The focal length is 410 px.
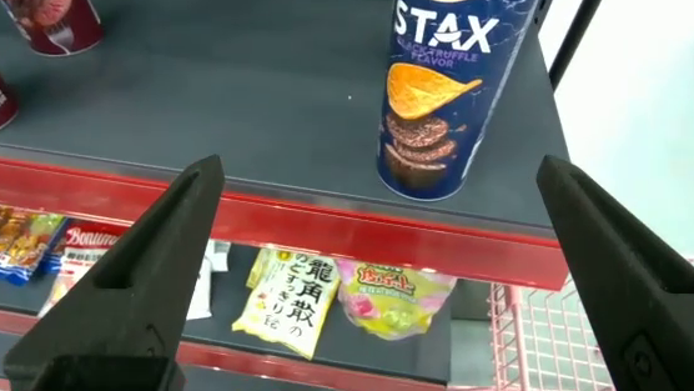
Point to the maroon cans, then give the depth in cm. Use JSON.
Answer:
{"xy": [41, 4], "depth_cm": 34.2}

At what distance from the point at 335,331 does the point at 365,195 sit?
1.462 ft

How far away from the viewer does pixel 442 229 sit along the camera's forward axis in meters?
0.285

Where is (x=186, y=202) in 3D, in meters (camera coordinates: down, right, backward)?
(0.002, -0.040, -0.101)

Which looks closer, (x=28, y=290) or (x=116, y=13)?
(x=116, y=13)

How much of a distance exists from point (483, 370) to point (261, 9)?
1.037 m

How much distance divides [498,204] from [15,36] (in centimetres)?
47.0

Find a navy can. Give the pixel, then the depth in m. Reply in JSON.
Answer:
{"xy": [449, 71], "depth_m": 0.207}

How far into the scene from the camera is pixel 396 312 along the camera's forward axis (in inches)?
24.28

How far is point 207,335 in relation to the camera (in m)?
0.655

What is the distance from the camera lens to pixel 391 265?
0.307 meters

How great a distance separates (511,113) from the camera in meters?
0.350

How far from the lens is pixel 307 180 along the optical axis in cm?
29.2

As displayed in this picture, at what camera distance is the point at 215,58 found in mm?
383

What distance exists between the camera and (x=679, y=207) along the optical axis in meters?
1.467

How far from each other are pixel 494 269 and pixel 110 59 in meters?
0.383

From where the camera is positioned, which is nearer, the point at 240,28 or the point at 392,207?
the point at 392,207

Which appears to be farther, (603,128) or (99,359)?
(603,128)

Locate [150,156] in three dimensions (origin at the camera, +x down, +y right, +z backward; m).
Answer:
(-0.029, -0.145, -0.300)
